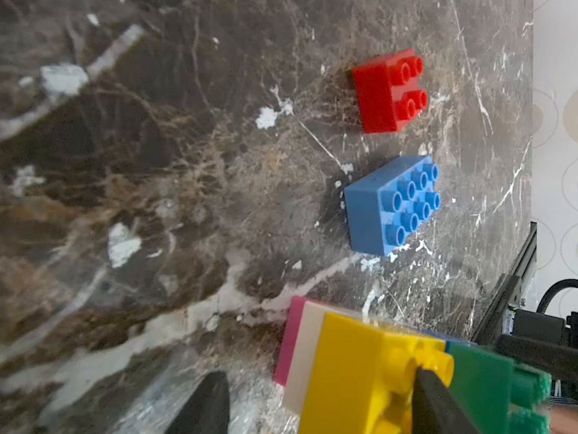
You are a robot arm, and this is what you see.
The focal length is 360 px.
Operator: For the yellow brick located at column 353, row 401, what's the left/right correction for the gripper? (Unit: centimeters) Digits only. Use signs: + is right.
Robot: 0.8
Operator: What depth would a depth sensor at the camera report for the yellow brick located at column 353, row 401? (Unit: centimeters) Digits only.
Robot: 8.4
